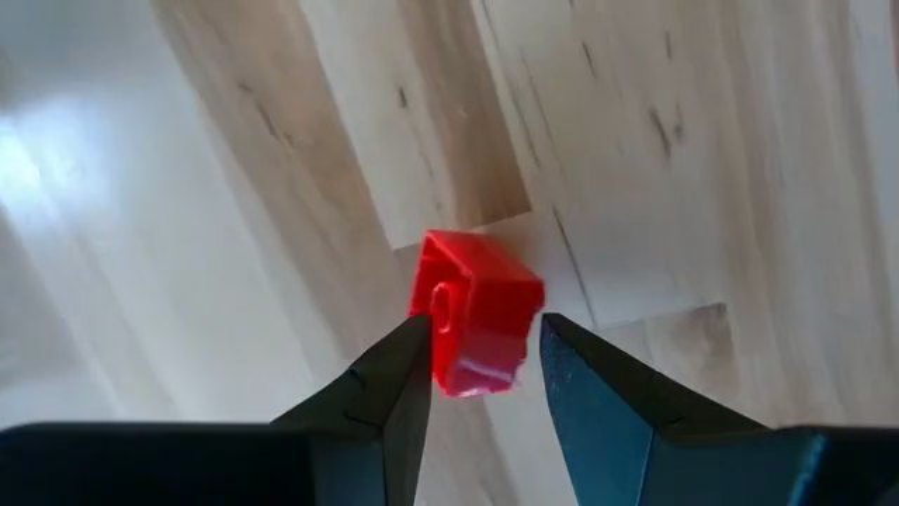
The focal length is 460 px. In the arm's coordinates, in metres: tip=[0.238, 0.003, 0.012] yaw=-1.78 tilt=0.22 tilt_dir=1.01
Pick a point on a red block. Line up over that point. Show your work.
Red block: at (479, 290)
Where the gripper would land: (494, 336)
Error right in the image: about -0.003 m
Error up in the image: about 0.013 m
Image right, in the arm's axes = (cos(yaw), sin(yaw)) = (cos(-1.78), sin(-1.78)) = (-0.208, -0.978)
Image up, in the arm's axes = (-sin(yaw), cos(yaw)) = (0.978, -0.208)
Move = error right * image right + error up * image up = -0.003 * (-0.208, -0.978) + 0.013 * (0.978, -0.208) = (0.013, 0.000) m
Target = tip + move = (0.238, 0.003) + (0.013, 0.000) = (0.251, 0.003) m
Length of the move = sqrt(0.013^2 + 0.000^2) = 0.013 m
Lined up already (within 0.02 m)? 0.013 < 0.02, so yes
